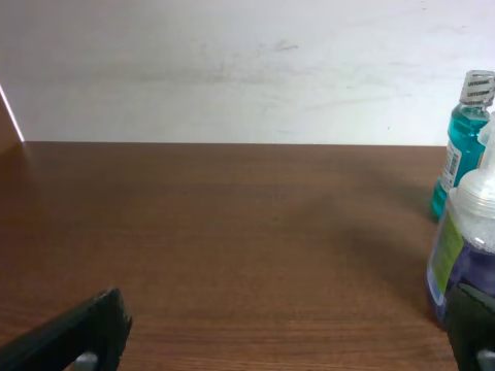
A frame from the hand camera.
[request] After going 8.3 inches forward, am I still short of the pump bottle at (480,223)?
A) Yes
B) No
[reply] B
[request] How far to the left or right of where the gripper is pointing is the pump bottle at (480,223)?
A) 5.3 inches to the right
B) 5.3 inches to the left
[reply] A
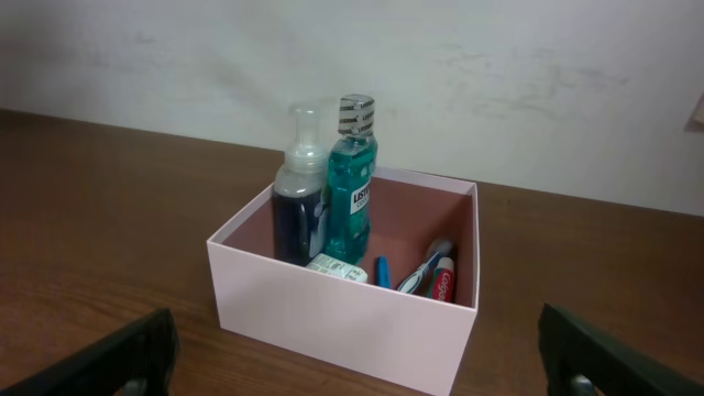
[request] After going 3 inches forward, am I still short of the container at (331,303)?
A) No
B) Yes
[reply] B
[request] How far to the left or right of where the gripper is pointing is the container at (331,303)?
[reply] 0.5 inches to the left
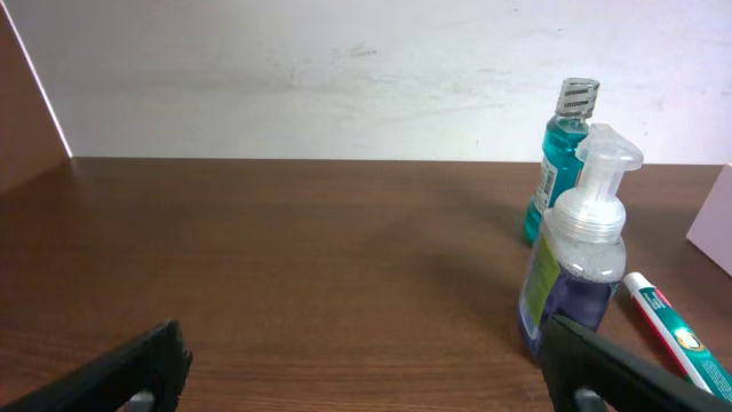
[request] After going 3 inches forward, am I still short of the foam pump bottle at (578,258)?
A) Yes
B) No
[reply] A
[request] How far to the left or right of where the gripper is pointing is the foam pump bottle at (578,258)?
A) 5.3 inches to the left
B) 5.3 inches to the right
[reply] B
